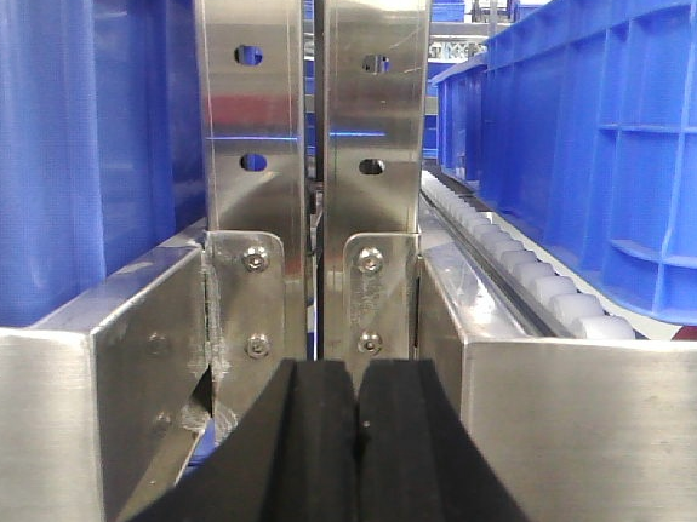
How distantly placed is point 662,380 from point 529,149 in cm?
29.6

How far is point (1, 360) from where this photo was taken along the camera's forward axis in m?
0.179

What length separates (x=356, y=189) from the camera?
24.7 centimetres

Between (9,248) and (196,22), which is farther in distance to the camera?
(196,22)

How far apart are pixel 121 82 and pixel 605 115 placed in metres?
0.223

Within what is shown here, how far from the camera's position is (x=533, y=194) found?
42.5 centimetres

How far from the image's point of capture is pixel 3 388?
178 mm

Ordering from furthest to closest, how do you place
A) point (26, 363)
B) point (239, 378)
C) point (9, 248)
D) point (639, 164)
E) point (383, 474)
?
point (239, 378) → point (639, 164) → point (9, 248) → point (26, 363) → point (383, 474)

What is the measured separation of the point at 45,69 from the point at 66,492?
14.4cm

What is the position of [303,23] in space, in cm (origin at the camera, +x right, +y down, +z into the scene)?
(-2.0, -10.6, 26.3)

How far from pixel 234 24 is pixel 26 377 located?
16.0 centimetres

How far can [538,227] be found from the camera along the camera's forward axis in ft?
1.339

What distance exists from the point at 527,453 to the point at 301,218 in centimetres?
13.1

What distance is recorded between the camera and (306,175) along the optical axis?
26.2cm

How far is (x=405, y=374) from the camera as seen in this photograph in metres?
0.102

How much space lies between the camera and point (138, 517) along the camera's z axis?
0.069 metres

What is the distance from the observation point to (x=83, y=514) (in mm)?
182

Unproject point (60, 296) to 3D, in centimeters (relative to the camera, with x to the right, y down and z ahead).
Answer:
(-11.5, 1.4, 24.1)

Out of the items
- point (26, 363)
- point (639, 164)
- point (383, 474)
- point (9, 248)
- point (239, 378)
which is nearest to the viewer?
point (383, 474)

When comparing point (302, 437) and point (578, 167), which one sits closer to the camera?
point (302, 437)

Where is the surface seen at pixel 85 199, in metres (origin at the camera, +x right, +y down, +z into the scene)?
(-0.109, -0.026, 0.249)

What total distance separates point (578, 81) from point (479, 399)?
0.207 meters

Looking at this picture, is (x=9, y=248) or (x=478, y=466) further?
(x=9, y=248)
